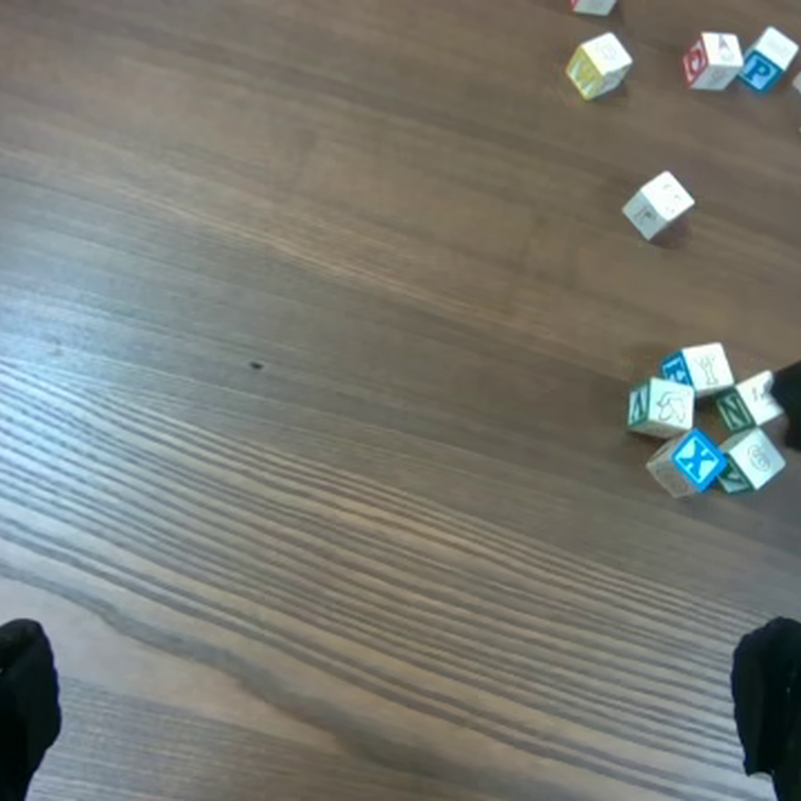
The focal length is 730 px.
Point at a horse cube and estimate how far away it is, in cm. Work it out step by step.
Location: (686, 466)
Edges: (665, 486), (711, 441)
Size in pixels = sqrt((711 - 665)**2 + (486 - 441)**2) = 64 px
True size ~ 4.0 cm
Depth = focal length * true size / size in pixels = 730 * 4.0 / 64 = 45.6 cm
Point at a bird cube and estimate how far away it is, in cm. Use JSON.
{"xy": [601, 63], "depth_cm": 52.2}
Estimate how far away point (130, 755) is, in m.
0.375
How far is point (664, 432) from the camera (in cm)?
46.5
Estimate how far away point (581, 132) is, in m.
0.537
